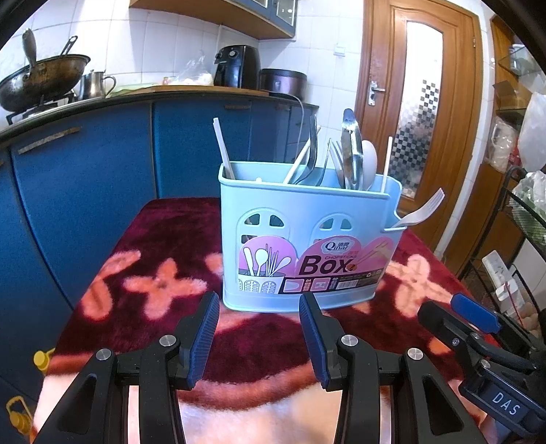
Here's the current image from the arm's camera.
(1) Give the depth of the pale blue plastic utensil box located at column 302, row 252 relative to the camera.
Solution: 19.2 cm
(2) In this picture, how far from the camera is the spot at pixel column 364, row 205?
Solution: 17.8 cm
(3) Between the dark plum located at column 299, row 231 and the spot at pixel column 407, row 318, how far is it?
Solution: Not in frame
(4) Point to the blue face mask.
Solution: Not found
